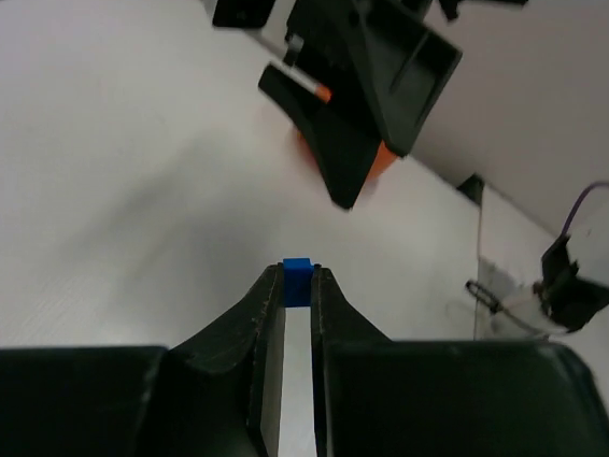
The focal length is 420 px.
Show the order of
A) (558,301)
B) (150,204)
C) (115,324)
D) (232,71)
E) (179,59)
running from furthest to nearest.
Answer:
(232,71)
(179,59)
(558,301)
(150,204)
(115,324)

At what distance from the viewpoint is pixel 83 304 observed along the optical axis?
34.4 cm

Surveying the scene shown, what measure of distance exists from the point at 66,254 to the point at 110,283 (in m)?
0.04

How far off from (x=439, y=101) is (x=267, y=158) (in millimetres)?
363

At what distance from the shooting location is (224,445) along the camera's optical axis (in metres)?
0.06

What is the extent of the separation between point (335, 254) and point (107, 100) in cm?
31.2

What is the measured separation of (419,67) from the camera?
239 millimetres

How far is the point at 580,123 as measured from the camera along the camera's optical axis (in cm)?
67.0

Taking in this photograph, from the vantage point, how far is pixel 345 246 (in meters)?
0.53

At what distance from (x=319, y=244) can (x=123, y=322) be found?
23.5cm

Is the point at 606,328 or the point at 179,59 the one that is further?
the point at 606,328

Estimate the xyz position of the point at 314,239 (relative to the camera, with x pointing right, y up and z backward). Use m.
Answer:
(0.012, -0.013, -0.508)

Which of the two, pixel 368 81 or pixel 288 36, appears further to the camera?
pixel 288 36

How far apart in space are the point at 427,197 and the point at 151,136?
1.409ft

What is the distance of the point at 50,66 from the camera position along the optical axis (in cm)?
46.0

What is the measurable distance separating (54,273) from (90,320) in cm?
5.0

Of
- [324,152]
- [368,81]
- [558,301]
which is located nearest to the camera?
[368,81]

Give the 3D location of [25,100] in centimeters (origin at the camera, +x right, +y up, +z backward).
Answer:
(-27.7, 12.7, -42.2)

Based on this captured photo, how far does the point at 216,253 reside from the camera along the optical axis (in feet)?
1.42

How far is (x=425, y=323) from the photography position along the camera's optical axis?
519mm

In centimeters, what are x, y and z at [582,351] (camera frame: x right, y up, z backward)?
(43.7, -19.3, -64.4)

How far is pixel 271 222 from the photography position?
0.49 meters
